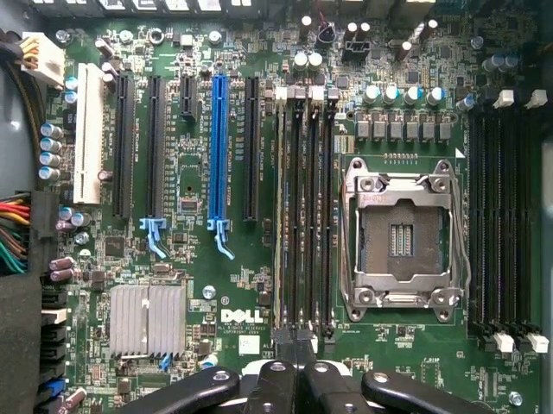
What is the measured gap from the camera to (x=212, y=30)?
0.222 meters

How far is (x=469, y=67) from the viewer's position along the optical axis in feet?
0.723

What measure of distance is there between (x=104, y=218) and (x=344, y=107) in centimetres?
17.1

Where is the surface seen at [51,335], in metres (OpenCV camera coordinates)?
(-0.140, 0.078, 0.210)

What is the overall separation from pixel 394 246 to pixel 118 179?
0.585 feet

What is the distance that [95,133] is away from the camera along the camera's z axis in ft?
0.702

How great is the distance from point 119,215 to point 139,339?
0.077 metres

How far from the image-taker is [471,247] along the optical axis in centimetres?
21.6

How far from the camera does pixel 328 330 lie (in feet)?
0.678

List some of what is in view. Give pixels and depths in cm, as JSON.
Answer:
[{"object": "motherboard", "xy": [217, 285], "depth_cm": 21.7}]

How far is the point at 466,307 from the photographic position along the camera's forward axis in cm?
21.5

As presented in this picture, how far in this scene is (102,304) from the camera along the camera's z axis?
8.53 inches

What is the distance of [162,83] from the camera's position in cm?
21.5

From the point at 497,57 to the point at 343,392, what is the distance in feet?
0.748

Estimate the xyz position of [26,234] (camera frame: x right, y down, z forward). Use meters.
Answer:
(-0.145, 0.013, 0.195)
